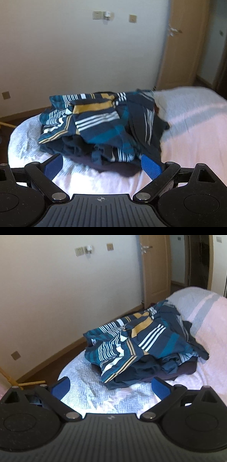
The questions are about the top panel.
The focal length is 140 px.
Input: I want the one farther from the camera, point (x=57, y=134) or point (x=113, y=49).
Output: point (x=113, y=49)
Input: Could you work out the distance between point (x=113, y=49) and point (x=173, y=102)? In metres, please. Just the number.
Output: 1.0
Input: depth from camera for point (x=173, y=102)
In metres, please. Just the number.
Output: 0.8
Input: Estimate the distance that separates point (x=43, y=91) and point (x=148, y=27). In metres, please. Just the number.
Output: 1.5
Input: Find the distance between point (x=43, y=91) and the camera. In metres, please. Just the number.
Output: 1.5
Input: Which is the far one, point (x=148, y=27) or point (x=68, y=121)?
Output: point (x=148, y=27)
